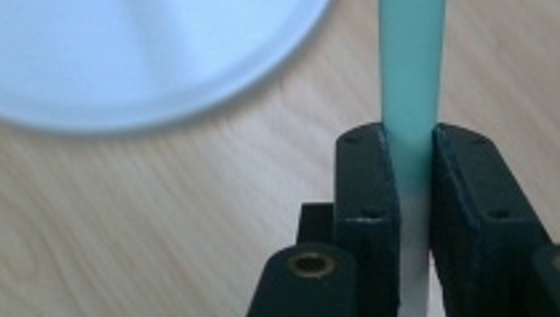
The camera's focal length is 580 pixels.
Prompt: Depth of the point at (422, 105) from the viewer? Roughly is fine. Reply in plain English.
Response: 9 cm.

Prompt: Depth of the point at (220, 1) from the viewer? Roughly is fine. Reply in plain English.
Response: 26 cm.

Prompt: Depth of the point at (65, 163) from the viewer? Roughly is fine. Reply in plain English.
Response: 25 cm.

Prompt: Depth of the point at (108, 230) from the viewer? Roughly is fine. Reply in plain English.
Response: 24 cm.

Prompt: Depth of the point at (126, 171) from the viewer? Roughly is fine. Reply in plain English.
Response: 25 cm.

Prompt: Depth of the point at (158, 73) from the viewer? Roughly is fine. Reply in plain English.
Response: 25 cm.

